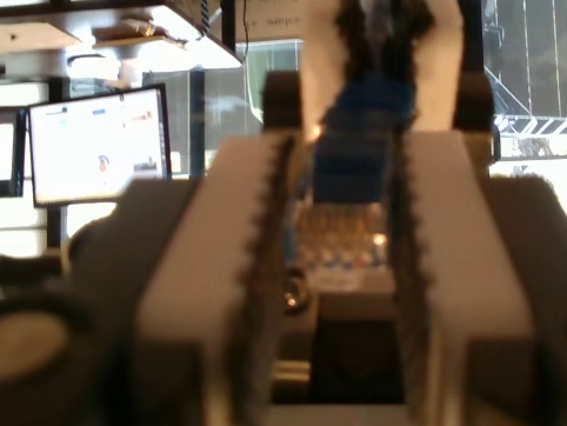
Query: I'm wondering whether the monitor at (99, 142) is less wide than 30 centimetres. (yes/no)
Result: No.
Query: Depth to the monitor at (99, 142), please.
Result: 192.3 centimetres.
